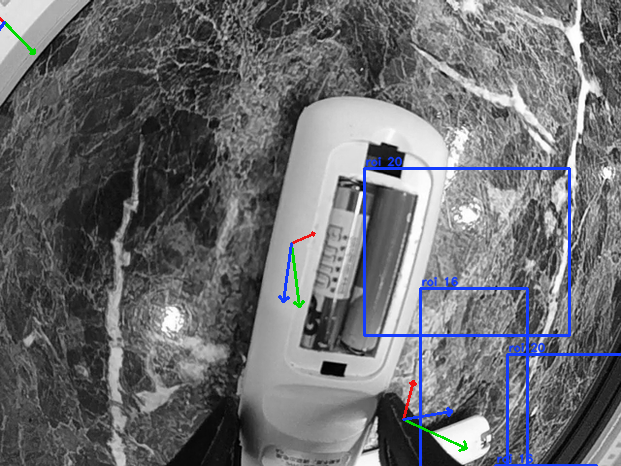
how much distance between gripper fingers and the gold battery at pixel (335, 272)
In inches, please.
1.8
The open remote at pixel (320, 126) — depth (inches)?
3.1
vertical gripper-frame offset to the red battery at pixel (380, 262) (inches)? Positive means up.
1.9
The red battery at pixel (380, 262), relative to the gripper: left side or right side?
right
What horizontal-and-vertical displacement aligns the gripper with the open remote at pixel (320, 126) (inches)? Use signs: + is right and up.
0.1, 3.1
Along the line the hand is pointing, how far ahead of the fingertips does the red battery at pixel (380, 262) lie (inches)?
0.3
